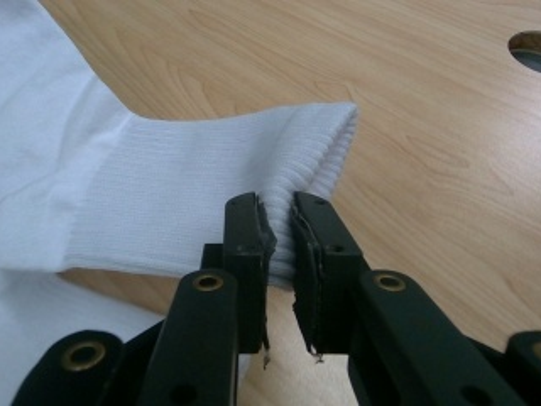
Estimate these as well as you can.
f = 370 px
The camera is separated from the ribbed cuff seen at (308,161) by 11 centimeters.
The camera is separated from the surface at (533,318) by 17 centimeters.
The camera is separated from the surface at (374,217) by 19 centimeters.
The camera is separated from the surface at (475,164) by 22 centimeters.
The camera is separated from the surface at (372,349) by 7 centimeters.
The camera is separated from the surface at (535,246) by 19 centimeters.
